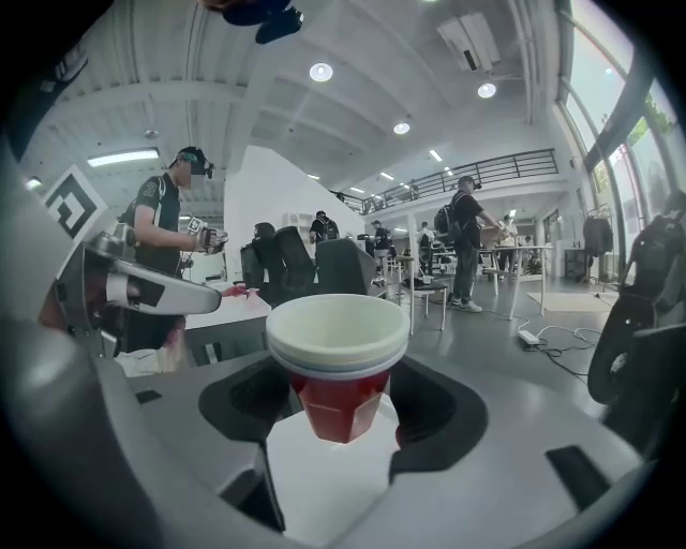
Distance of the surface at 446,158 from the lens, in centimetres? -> Somewhere near 455.6 centimetres.
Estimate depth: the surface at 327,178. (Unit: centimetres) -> Approximately 725.1 centimetres.
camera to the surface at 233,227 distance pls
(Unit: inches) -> The surface at 233,227 sits about 93.4 inches away.
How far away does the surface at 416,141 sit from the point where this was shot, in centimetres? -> The surface at 416,141 sits about 458.7 centimetres away.
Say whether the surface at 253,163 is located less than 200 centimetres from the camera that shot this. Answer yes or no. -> no
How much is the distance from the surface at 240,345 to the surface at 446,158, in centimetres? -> Looks like 740.2 centimetres.
